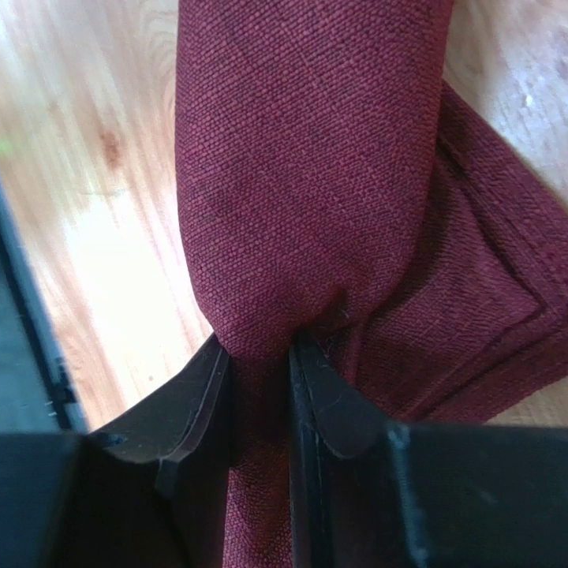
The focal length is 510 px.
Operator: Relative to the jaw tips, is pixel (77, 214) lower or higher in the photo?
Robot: Higher.
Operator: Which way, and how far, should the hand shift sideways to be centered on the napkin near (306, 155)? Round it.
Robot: 1 cm right.
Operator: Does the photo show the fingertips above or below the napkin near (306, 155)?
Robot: Below.
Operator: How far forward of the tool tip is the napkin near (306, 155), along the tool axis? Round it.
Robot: About 1 cm.
